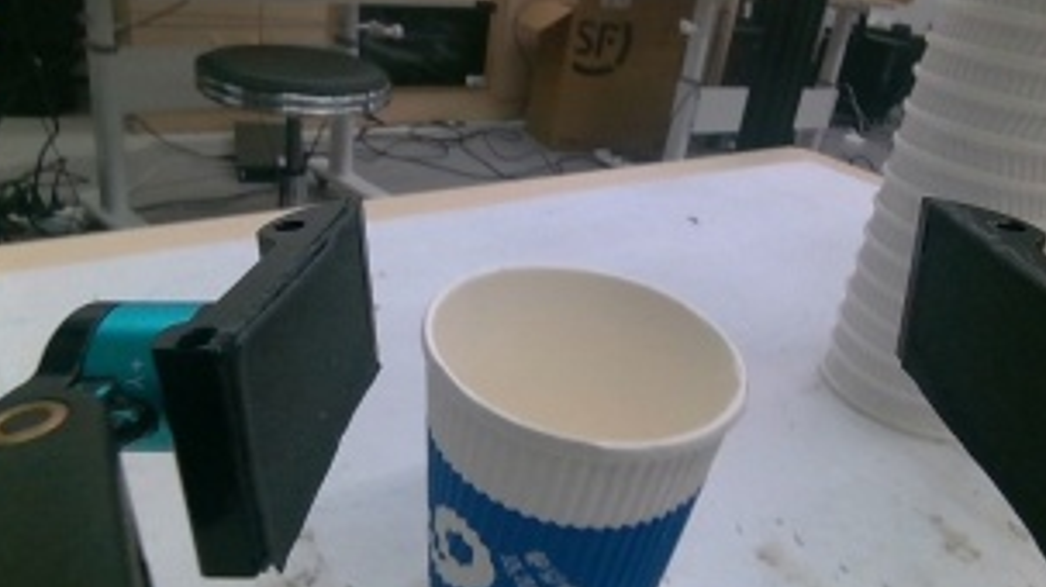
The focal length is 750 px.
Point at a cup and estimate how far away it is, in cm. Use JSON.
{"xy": [585, 378], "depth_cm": 19.8}
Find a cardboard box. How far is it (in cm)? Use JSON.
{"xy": [612, 39], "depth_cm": 270.7}
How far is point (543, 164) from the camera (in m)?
2.637
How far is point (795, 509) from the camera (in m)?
0.273
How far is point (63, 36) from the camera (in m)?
2.099
